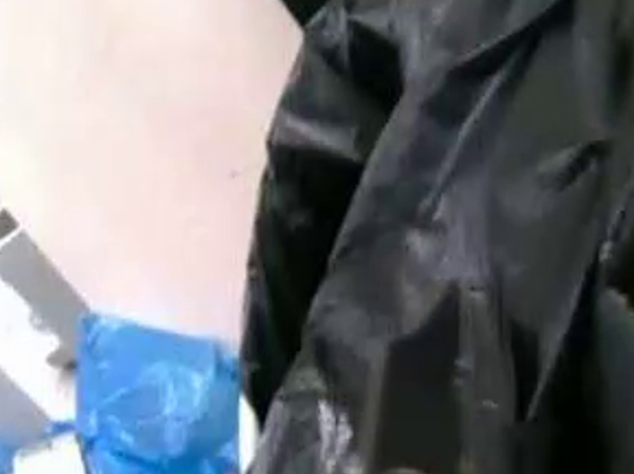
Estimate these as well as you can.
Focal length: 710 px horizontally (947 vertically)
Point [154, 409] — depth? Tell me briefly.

It's roughly 73.2 cm from the lens.

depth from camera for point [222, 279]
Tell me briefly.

Close to 68.4 cm.

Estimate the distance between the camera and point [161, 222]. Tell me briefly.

I'd say 67.3 cm.

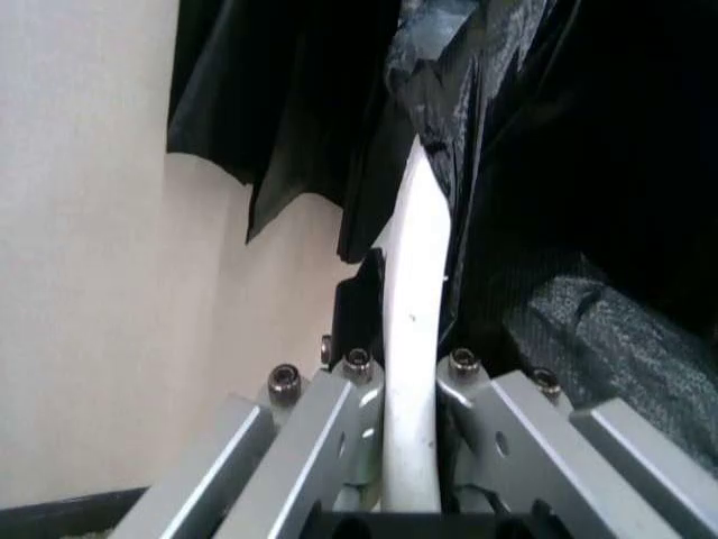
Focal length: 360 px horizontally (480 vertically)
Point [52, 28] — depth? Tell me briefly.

It's roughly 20.5 cm from the lens.

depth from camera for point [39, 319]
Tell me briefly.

Close to 28.8 cm.

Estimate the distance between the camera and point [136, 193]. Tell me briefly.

I'd say 26.9 cm.

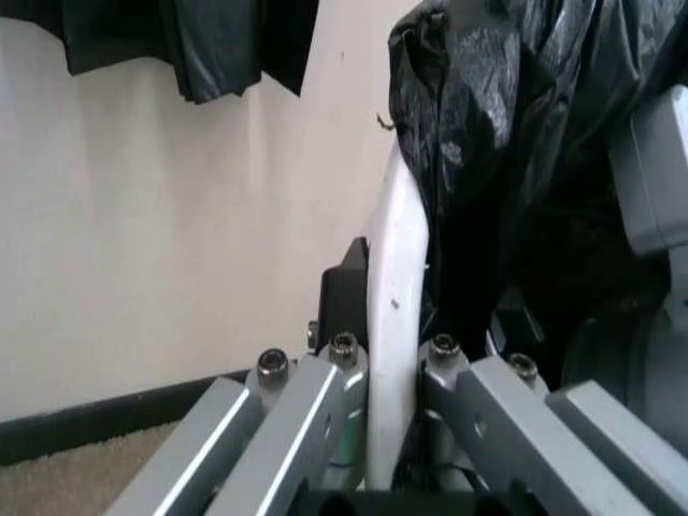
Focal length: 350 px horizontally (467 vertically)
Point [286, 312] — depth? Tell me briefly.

It's roughly 58.5 cm from the lens.

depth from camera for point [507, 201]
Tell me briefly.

Close to 10.8 cm.

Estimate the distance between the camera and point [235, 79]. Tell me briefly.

I'd say 34.2 cm.

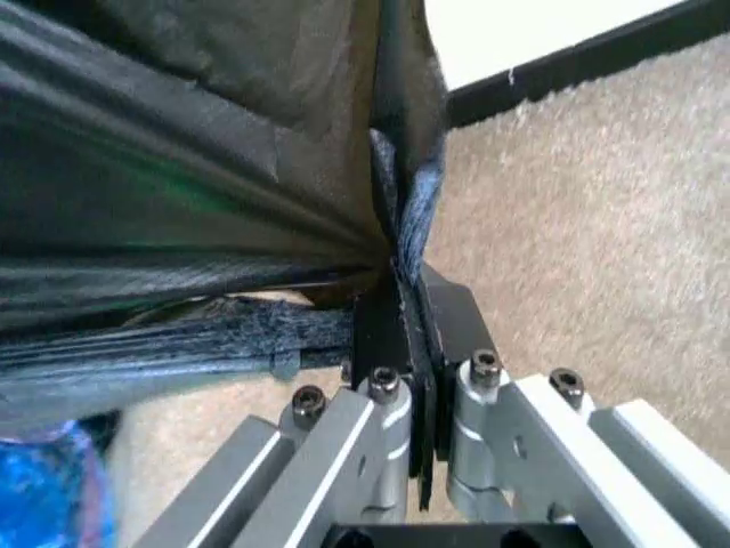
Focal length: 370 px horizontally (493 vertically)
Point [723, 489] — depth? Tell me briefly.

It's roughly 5.9 cm from the lens.

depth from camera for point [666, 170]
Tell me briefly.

Close to 42.5 cm.

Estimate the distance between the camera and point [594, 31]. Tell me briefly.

I'd say 45.4 cm.

